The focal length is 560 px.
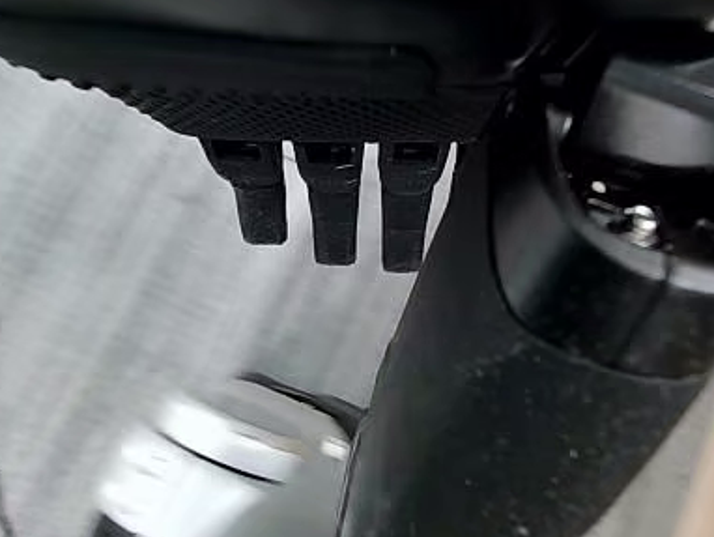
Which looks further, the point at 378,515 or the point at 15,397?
the point at 15,397

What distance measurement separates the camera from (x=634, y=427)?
7.7cm

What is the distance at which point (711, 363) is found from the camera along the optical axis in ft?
0.229

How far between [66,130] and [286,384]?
332mm

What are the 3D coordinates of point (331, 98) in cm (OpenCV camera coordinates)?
(-0.3, -2.1, 6.9)

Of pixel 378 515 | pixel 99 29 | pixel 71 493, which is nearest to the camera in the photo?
pixel 99 29

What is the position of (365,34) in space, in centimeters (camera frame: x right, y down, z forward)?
(0.1, -2.4, 5.6)

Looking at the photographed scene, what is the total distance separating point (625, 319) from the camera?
66mm

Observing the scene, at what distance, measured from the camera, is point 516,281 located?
7.1 cm

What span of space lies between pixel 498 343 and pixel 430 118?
3.2cm

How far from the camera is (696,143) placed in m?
0.061

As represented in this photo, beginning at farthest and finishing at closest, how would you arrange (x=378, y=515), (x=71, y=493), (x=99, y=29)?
(x=71, y=493), (x=378, y=515), (x=99, y=29)

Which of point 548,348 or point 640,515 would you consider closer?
point 548,348

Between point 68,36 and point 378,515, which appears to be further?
point 378,515

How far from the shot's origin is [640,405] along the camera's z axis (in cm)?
7.4

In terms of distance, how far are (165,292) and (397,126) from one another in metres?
0.526

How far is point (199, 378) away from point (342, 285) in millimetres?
166

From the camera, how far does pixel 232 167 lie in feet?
0.408

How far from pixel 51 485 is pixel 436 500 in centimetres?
55.0

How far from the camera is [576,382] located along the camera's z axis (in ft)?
0.242

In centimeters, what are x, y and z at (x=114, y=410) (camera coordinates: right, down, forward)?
(-22.6, 13.2, 55.2)

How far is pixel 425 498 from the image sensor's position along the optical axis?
100 mm

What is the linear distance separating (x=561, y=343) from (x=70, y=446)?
0.576 metres
